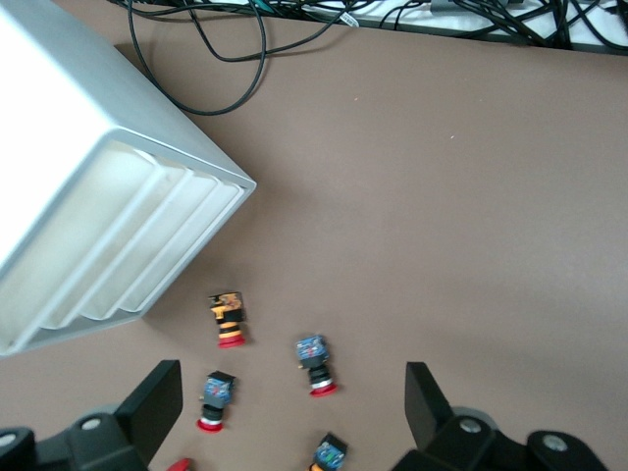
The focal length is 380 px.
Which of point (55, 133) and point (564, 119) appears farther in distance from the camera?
point (564, 119)

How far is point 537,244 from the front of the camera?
0.467 metres

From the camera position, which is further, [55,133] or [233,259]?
[233,259]

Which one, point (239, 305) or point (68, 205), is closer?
point (68, 205)

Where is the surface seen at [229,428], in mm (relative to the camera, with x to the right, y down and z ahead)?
(-130, 279, 558)

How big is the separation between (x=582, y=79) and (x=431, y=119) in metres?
0.181

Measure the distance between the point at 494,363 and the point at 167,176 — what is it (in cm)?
44.3

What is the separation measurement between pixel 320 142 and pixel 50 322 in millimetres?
395

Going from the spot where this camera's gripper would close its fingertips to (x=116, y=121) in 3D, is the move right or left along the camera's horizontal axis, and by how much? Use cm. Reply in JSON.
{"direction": "left", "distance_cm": 14.3}

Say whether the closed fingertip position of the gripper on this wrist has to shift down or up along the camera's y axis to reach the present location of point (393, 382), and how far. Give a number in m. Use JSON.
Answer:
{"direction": "down", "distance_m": 0.127}

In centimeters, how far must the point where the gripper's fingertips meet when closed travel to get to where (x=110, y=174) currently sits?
24.7

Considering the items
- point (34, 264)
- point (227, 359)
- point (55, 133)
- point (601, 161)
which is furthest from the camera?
point (227, 359)

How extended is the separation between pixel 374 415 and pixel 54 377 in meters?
0.532

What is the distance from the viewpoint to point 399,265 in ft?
1.655

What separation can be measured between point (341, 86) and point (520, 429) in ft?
1.644

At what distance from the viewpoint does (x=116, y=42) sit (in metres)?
0.607

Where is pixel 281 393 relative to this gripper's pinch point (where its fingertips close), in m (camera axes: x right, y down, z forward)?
(-0.041, 0.158, 0.376)

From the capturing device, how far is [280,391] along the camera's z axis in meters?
0.541

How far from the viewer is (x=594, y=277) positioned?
453 millimetres

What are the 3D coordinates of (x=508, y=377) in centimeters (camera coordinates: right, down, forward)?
(24.0, 17.2, 47.3)

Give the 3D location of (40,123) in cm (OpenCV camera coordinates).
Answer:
(-21.3, -9.0, 29.0)

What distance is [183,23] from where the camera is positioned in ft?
1.905

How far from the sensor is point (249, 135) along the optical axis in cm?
55.4

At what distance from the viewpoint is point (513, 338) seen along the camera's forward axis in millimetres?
472

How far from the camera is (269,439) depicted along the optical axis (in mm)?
544

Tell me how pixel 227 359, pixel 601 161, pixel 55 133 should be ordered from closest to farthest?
pixel 55 133
pixel 601 161
pixel 227 359

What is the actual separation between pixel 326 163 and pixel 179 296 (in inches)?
11.79
